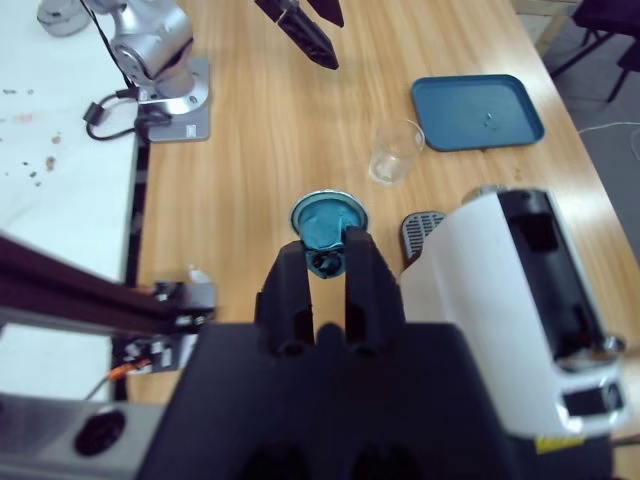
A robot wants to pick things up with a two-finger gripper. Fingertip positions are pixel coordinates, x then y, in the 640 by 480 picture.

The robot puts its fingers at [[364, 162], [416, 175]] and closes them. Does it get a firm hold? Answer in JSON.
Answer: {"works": false, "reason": "slips"}

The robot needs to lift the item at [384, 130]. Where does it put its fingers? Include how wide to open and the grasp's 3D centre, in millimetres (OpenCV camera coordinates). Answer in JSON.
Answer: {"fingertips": [[370, 141], [421, 155]], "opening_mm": 83, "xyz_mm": [108, -168, 473]}

